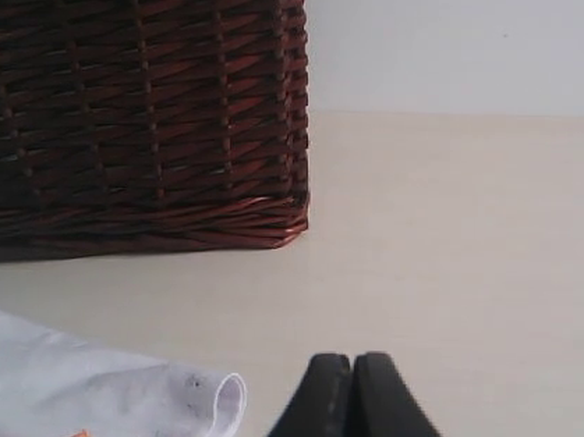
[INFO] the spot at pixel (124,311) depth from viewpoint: 43 cm
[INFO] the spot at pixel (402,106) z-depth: 67 cm
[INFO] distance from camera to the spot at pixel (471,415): 35 cm
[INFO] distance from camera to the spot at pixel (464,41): 62 cm
